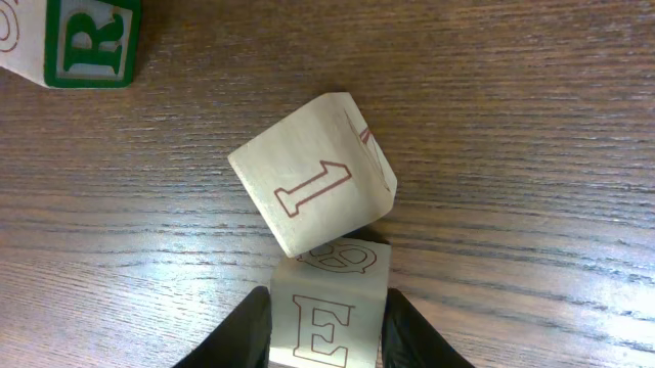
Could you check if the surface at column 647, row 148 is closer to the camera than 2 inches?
No.
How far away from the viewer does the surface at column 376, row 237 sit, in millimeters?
110 millimeters.
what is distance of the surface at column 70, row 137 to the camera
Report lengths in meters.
0.133 meters.
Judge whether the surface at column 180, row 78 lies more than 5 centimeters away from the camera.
Yes.
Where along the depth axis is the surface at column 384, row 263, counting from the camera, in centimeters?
9.5 centimeters.
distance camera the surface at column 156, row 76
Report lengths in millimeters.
115 millimeters.
